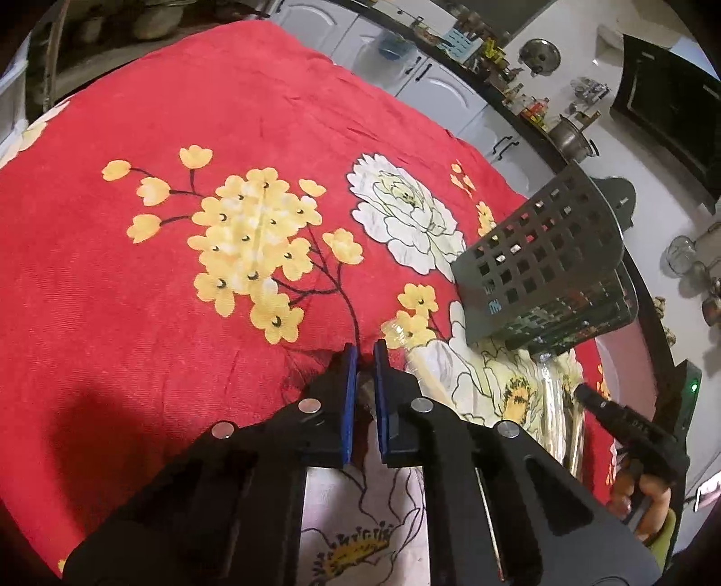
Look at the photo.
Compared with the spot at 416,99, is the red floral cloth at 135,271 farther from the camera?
No.

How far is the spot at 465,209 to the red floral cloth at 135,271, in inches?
10.8 inches.

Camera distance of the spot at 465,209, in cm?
26.0 centimetres.

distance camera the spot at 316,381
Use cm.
9.0 centimetres.

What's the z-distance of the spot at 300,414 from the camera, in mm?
74 millimetres.

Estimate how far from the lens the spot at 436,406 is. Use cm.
7.7 centimetres.

